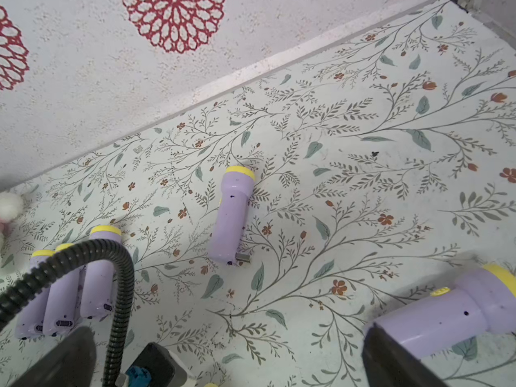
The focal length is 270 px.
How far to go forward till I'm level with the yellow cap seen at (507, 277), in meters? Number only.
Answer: 0.102
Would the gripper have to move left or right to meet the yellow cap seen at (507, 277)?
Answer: right
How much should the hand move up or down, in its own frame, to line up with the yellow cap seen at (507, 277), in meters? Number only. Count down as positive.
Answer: 0.066
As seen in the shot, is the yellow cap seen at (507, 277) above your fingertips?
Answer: yes
